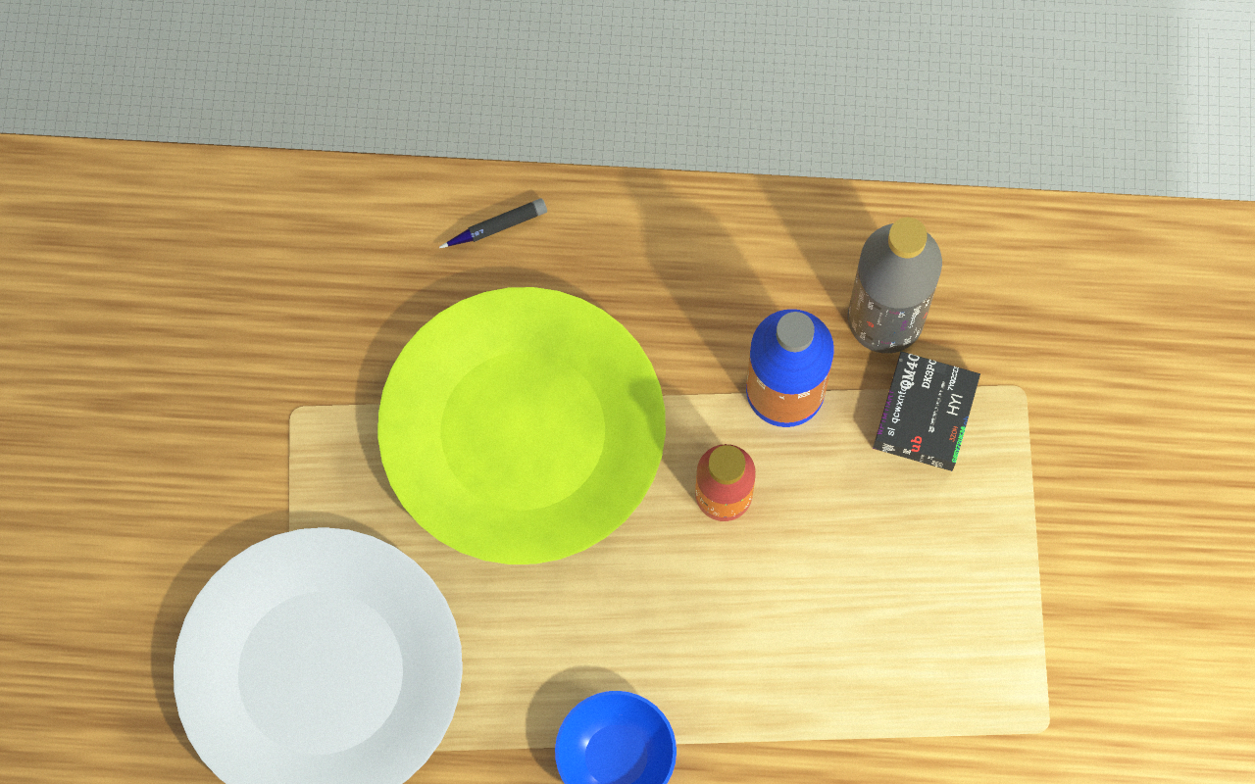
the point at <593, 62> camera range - 11.0 ft.
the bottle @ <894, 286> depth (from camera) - 7.2 ft.
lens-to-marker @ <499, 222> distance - 7.8 ft.
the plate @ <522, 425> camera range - 7.6 ft.
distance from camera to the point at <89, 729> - 7.4 ft.
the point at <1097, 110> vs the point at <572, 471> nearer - The point at <572, 471>.
